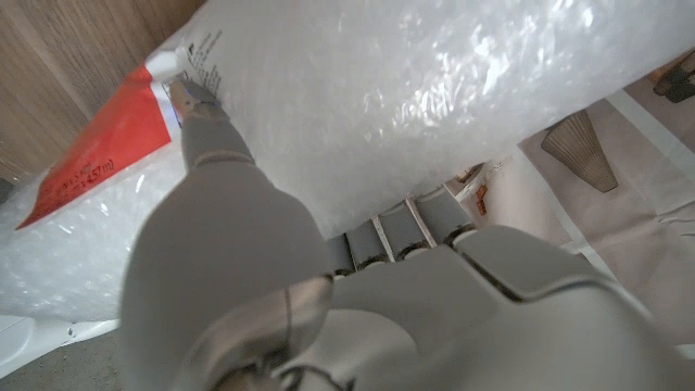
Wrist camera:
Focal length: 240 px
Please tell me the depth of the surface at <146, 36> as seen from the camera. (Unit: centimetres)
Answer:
19.6
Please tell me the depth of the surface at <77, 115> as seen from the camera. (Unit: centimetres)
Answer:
23.5
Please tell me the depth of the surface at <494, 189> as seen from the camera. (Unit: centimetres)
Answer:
53.1
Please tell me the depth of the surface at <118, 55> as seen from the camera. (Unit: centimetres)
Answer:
20.2
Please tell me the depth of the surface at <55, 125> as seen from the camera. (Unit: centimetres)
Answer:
23.5
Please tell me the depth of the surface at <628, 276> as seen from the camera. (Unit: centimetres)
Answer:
36.6
